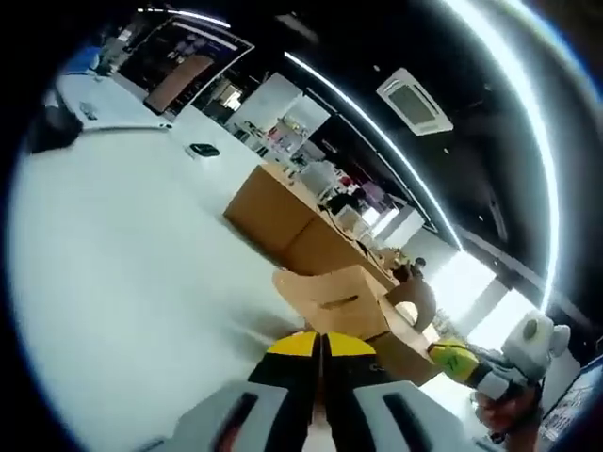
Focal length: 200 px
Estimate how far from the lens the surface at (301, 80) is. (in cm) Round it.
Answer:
Around 374 cm
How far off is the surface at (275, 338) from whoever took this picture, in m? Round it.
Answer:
Around 0.15 m
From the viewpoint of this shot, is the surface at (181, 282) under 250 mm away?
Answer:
Yes
